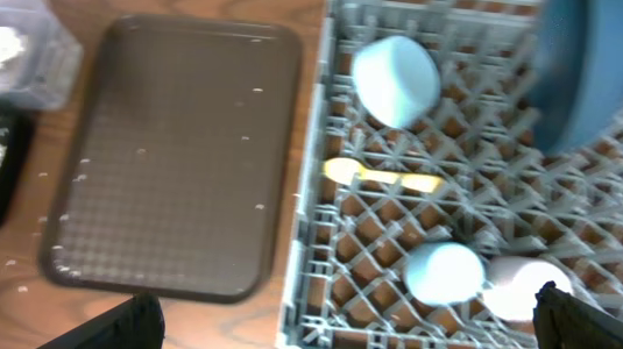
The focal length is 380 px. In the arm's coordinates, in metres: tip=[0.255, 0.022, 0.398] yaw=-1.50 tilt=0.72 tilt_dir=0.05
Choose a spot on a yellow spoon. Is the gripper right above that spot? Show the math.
Yellow spoon: at (342, 168)
Where the gripper would land: (336, 304)
Error right in the image ≈ 0.007 m
Error up in the image ≈ 0.173 m
Image right, in the arm's axes = (cos(yaw), sin(yaw)) = (cos(-1.50), sin(-1.50)) = (0.071, -0.997)
Image up, in the arm's axes = (-sin(yaw), cos(yaw)) = (0.997, 0.071)
Move = error right × image right + error up × image up = 0.007 × (0.071, -0.997) + 0.173 × (0.997, 0.071) = (0.173, 0.005) m
Target = tip + move = (0.255, 0.022) + (0.173, 0.005) = (0.428, 0.027) m
Length of the move = √(0.173² + 0.005²) = 0.173 m
Lined up (within 0.02 m)? 0.173 ≥ 0.02, so no
